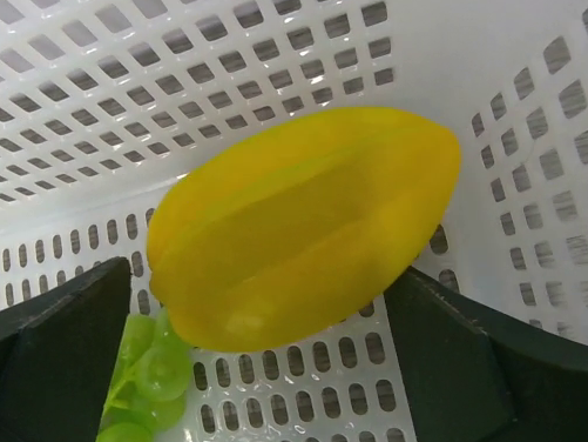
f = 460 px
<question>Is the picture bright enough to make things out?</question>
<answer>Yes, the light is good enough to see everything clearly, though the image is a little soft.</answer>
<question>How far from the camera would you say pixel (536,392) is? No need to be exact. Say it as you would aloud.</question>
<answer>seventy millimetres</answer>
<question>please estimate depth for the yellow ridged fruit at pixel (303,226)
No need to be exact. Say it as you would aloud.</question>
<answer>one hundred twenty-three millimetres</answer>
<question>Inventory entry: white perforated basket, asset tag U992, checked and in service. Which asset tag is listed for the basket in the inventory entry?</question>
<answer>The basket's asset tag is U992.</answer>
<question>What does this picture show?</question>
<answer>It shows a gripper's dark fingers on either side of a yellow, ridged, fruit-like object in a perforated white basket, with a bumpy green item nearby.</answer>
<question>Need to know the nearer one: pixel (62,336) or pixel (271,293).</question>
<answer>pixel (62,336)</answer>
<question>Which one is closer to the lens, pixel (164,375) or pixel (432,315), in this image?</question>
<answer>pixel (432,315)</answer>
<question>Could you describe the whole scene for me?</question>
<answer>A shiny yellow, ridged object that looks like a toy star fruit lies in a white plastic basket with rows of slots and holes. Beside it at the lower left is a bright green item with rounded, bead-like bumps. Two dark gripper fingers reach in from the lower left and lower right.</answer>
